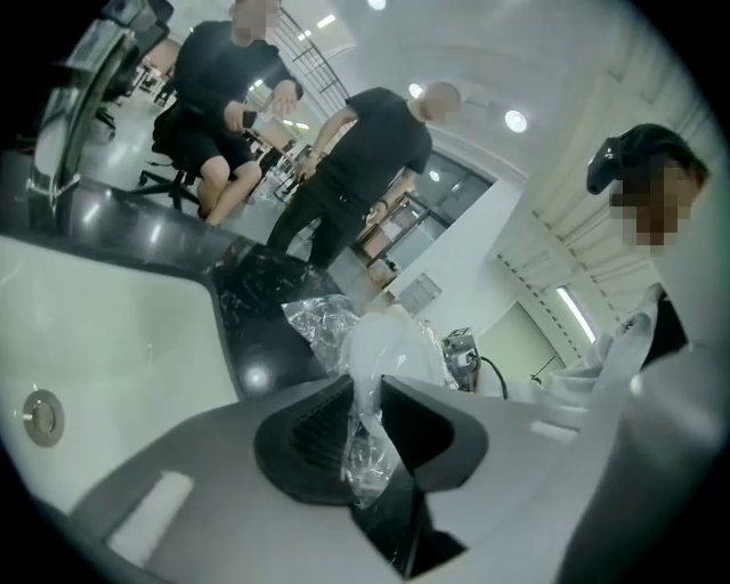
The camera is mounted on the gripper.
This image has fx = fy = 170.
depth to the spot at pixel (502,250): 10.0 ft.
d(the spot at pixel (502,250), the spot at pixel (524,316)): 5.7 ft.
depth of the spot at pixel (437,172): 15.1 ft.
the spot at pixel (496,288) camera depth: 11.5 ft.
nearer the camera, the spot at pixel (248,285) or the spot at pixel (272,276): The spot at pixel (248,285).
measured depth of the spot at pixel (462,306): 12.5 ft.
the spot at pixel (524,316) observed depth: 10.6 ft.
